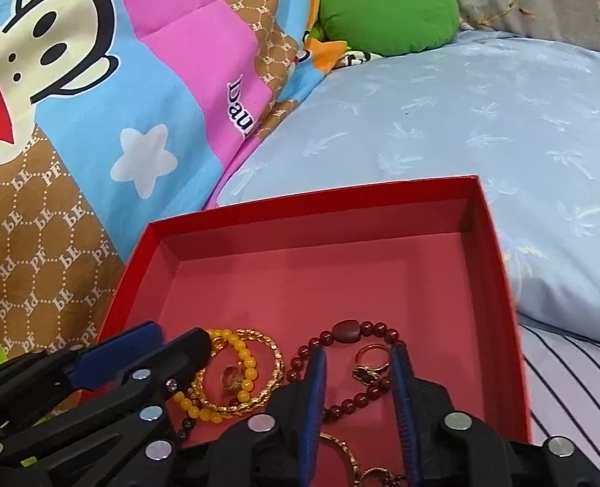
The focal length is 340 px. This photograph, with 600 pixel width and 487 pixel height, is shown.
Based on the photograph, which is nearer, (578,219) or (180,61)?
(578,219)

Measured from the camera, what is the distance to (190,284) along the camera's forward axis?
0.26 meters

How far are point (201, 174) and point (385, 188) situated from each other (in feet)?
0.64

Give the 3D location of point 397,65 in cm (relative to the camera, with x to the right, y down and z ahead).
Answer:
(16.7, -33.8, 56.1)

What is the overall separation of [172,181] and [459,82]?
0.42 metres

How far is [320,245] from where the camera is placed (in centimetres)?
24.0

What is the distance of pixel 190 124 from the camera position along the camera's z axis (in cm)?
29.8

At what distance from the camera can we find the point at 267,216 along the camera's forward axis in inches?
8.98

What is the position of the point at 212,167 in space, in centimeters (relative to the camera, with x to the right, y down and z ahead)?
(-8.9, -7.6, 32.9)

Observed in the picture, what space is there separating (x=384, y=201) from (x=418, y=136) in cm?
16.1

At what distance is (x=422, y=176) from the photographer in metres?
0.26

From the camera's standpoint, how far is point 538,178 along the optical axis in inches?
9.16

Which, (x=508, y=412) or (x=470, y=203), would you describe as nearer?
(x=508, y=412)

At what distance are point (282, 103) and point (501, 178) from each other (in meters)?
0.31

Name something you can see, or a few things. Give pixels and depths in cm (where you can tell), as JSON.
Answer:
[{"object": "dark red bead bracelet", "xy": [356, 331]}, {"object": "gold chain", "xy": [268, 378]}, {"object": "pale blue pillow", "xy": [575, 180], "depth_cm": 21.9}]

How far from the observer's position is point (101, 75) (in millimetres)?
247

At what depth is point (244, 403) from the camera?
179 millimetres

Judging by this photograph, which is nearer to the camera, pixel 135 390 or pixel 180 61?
pixel 135 390
